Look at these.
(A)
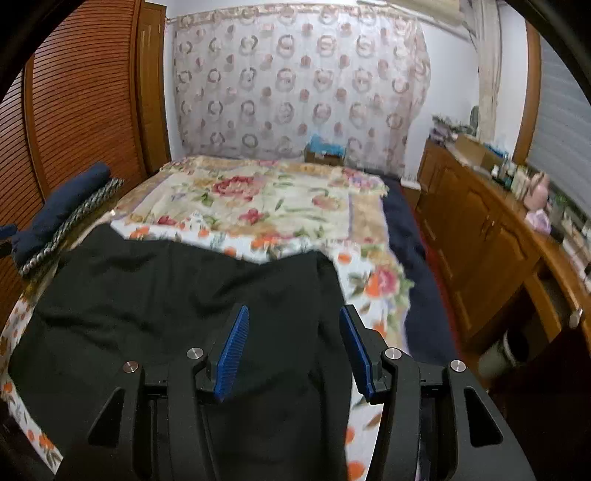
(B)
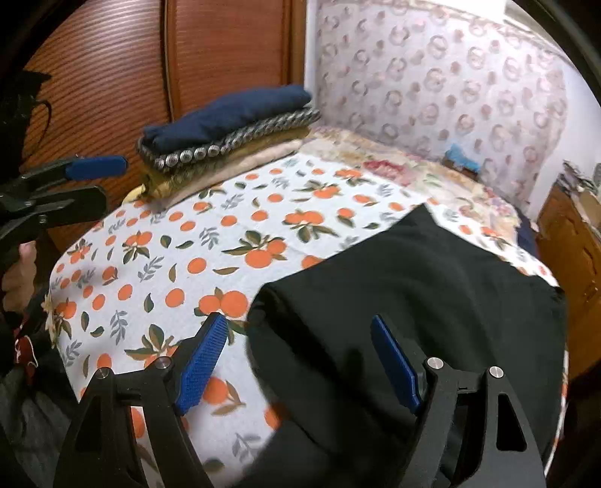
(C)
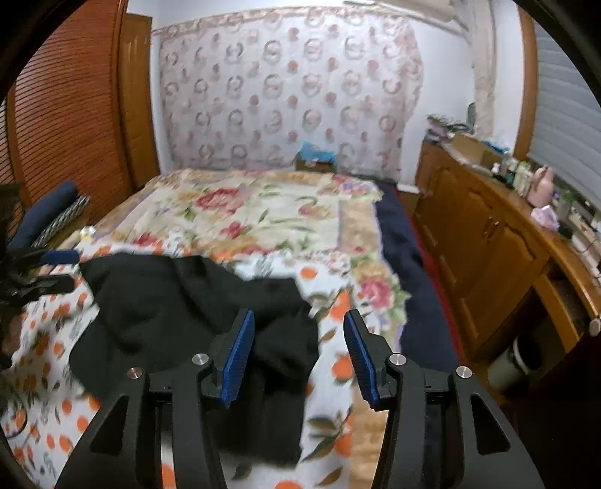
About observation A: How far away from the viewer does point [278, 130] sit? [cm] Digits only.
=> 170.6
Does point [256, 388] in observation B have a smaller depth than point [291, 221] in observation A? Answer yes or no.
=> Yes.
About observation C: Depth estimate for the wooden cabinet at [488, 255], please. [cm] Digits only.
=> 86.4
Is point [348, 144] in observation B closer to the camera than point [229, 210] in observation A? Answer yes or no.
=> No.
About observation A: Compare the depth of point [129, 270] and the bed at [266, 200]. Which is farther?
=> bed at [266, 200]
